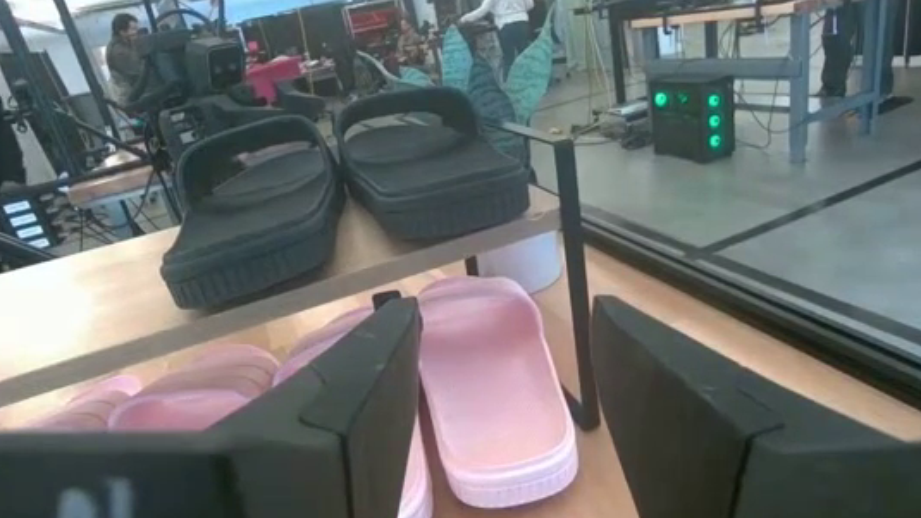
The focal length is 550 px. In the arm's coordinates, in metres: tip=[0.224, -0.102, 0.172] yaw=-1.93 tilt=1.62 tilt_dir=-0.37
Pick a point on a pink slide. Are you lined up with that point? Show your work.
Pink slide: at (503, 429)
Where the gripper would land if lowered straight down: (538, 495)
Gap right in the picture ≈ -0.013 m
Gap up in the picture ≈ 0.168 m
Picture right, in the arm's axes = (cos(yaw), sin(yaw)) = (cos(-1.93), sin(-1.93)) = (-0.352, -0.936)
Picture up, in the arm's axes = (-sin(yaw), cos(yaw)) = (0.936, -0.352)
Move = gap right × picture right + gap up × picture up = -0.013 × (-0.352, -0.936) + 0.168 × (0.936, -0.352) = (0.162, -0.047) m
Goal = tip + move = (0.224, -0.102) + (0.162, -0.047) = (0.386, -0.149) m
Length of the move = √(0.162² + (-0.047)²) = 0.169 m
Lined up (within 0.02 m)? 0.169 ≥ 0.02, so no
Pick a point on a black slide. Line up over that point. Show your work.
Black slide: at (259, 229)
Where the gripper would land if lowered straight down: (538, 495)
Gap right in the picture ≈ -0.097 m
Gap up in the picture ≈ 0.127 m
Picture right, in the arm's axes = (cos(yaw), sin(yaw)) = (cos(-1.93), sin(-1.93)) = (-0.352, -0.936)
Picture up, in the arm's axes = (-sin(yaw), cos(yaw)) = (0.936, -0.352)
Move = gap right × picture right + gap up × picture up = -0.097 × (-0.352, -0.936) + 0.127 × (0.936, -0.352) = (0.153, 0.046) m
Goal = tip + move = (0.224, -0.102) + (0.153, 0.046) = (0.377, -0.056) m
Length of the move = √(0.153² + 0.046²) = 0.160 m
Lined up already (within 0.02 m)? 0.160 ≥ 0.02, so no
